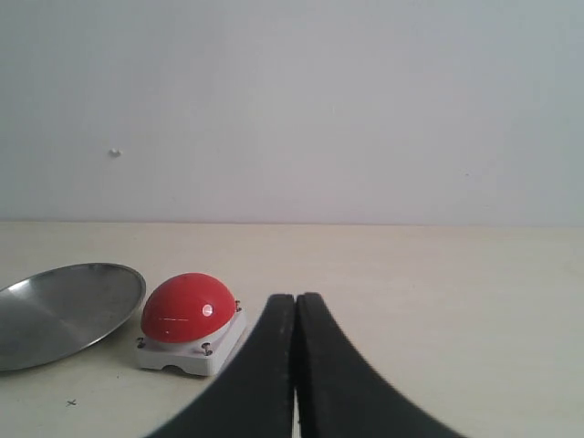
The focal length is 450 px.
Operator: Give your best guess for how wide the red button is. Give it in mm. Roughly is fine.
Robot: Around 87 millimetres across.
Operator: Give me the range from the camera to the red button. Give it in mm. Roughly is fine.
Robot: Depth: 423 millimetres.
